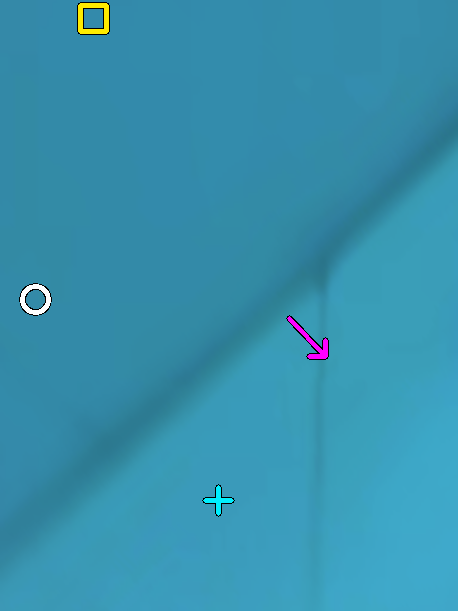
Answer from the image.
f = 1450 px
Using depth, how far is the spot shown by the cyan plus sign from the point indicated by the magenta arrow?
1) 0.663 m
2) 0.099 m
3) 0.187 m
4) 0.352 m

2

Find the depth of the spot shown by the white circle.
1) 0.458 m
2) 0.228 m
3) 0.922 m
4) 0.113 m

3

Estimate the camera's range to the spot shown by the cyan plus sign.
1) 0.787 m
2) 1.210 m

1

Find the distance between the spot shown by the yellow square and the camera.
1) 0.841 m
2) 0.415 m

1

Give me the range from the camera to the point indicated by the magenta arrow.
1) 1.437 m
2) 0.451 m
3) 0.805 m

3

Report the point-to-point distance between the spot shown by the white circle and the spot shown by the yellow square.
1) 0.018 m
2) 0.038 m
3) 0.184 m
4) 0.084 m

3

